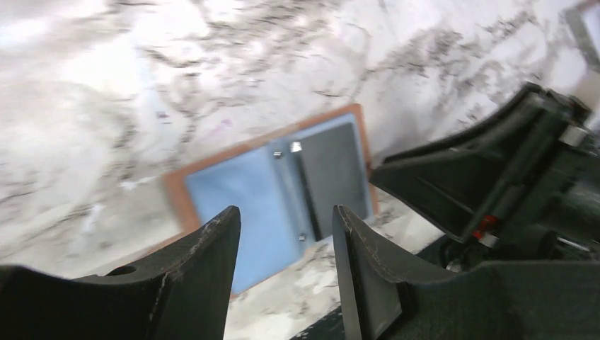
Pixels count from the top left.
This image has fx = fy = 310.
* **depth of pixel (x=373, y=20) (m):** 0.247
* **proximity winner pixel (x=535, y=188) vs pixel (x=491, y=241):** pixel (x=535, y=188)
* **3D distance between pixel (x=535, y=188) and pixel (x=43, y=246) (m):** 0.277
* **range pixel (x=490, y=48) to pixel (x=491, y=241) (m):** 0.239
